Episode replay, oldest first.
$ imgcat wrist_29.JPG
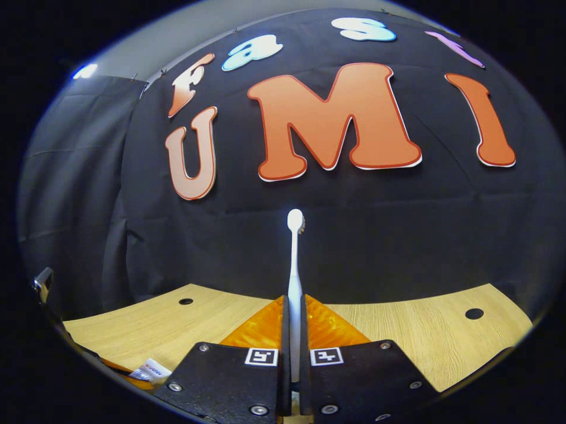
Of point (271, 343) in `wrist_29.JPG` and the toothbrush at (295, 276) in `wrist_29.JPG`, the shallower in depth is point (271, 343) in `wrist_29.JPG`.
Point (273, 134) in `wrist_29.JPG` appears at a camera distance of 39.9 cm.
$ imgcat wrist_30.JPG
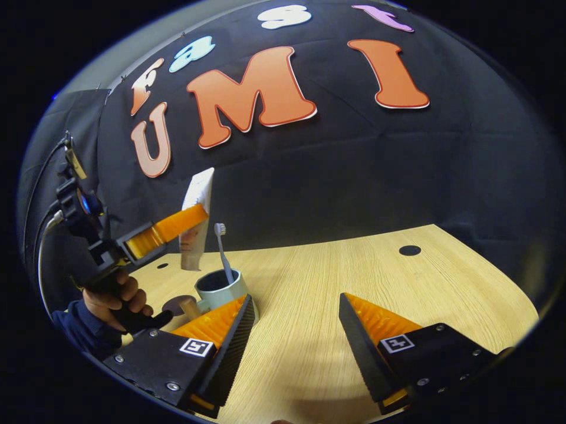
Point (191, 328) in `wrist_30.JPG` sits 8.4 cm from the camera.
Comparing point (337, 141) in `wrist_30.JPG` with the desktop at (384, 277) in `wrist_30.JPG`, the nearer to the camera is the desktop at (384, 277) in `wrist_30.JPG`.
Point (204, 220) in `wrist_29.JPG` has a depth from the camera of 55.4 cm.
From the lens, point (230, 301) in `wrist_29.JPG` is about 53.3 cm away.
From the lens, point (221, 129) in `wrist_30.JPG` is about 47.3 cm away.
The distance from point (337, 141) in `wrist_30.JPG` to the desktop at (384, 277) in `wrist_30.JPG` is 35.9 cm.
